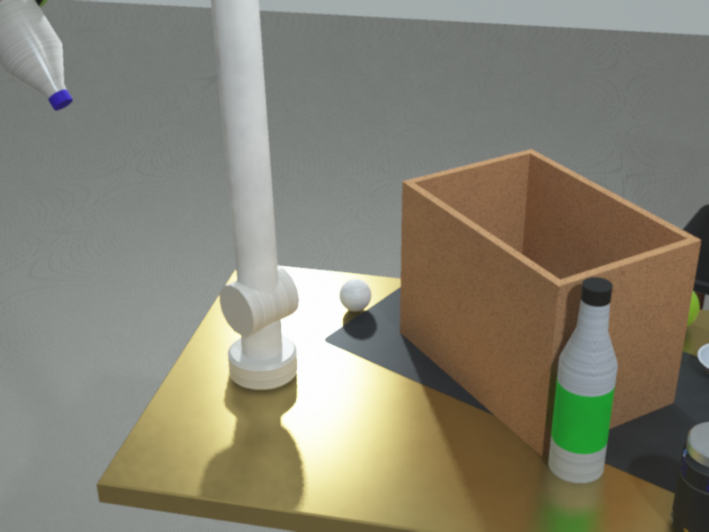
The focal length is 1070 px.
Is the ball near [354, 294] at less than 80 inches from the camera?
yep
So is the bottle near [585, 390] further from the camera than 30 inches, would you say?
yep
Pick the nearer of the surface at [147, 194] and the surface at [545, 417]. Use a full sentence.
Of the two, the surface at [147, 194] and the surface at [545, 417], the one nearest the camera is the surface at [545, 417].
